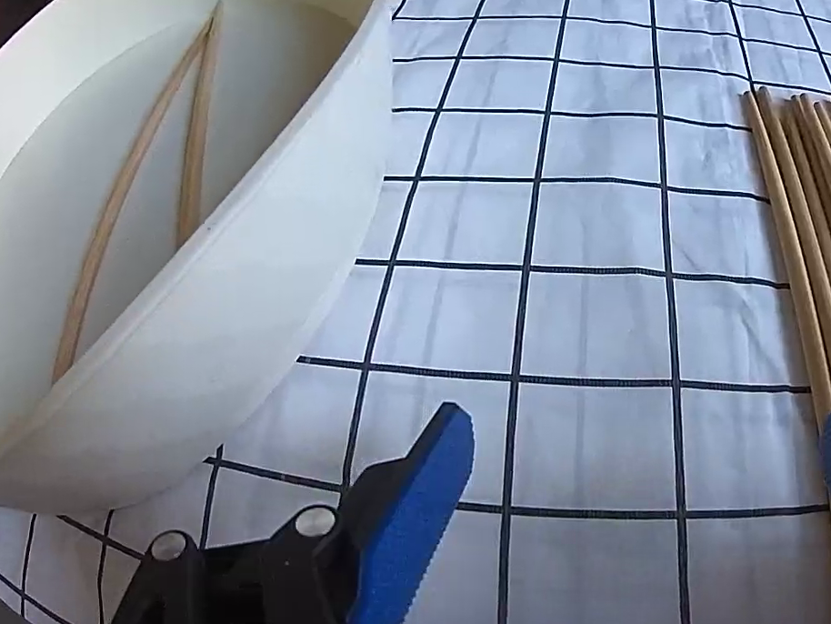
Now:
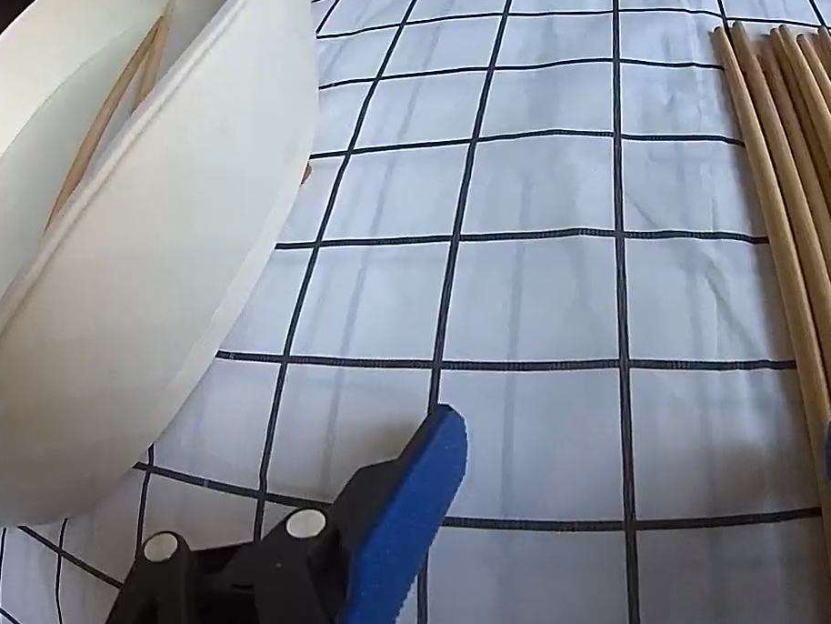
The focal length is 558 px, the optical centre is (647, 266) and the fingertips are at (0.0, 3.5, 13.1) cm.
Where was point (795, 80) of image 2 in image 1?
[811, 144]
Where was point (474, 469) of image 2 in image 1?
[549, 467]
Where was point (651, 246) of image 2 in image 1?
[695, 287]
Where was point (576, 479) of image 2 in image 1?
[635, 477]
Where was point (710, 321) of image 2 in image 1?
[743, 352]
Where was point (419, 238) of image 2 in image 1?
[492, 266]
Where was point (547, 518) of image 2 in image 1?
[612, 509]
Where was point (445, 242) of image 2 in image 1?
[516, 271]
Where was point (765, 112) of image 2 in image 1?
[787, 171]
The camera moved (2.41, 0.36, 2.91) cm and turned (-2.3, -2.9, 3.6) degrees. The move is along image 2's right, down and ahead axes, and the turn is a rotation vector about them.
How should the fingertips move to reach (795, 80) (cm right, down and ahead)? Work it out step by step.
Same point in image 1: (811, 144)
Lens distortion: small
Without the rotation = (811, 144) rotated by (2.3, 2.9, -3.6) degrees = (835, 107)
Shift in x = 835 - 795 = 40 px
Pixels from centre = 835 - 647 = 188 px
Depth = (focal length * move right - pixels from centre * move ahead) / shift = (558 * 2.41 - 188 * 2.91) / 40 = (1344.78 - 547.08) / 40 = 797.7 / 40 = 19.9 cm
Right of the camera ≈ 5.6 cm
Down from the camera ≈ -7.0 cm
From the fingertips = (right, down, depth) - fingertips = (5.6, -7.0, 19.9) - (0.0, 3.5, 13.1) = (5.6, -10.5, 6.8) cm
Between the fingers? no
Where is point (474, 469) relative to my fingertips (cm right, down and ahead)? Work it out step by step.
Same point in image 1: (549, 467)
Lens distortion: significant, but it mostly cancels in the depth
Without the rotation = (549, 467) rotated by (2.3, 2.9, -3.6) degrees = (591, 445)
Shift in x = 591 - 474 = 117 px
Pixels from centre = 591 - 647 = -56 px
Depth = (focal length * move right - pixels from centre * move ahead) / shift = (558 * 2.41 - (-56) * 2.91) / 117 = (1344.78 - (-162.96)) / 117 = 1507.74 / 117 = 12.9 cm
Right of the camera ≈ -4.3 cm
Down from the camera ≈ 5.1 cm
From the fingertips = (right, down, depth) - fingertips = (-4.3, 5.1, 12.9) - (0.0, 3.5, 13.1) = (-4.3, 1.6, -0.2) cm
Between the fingers? maybe
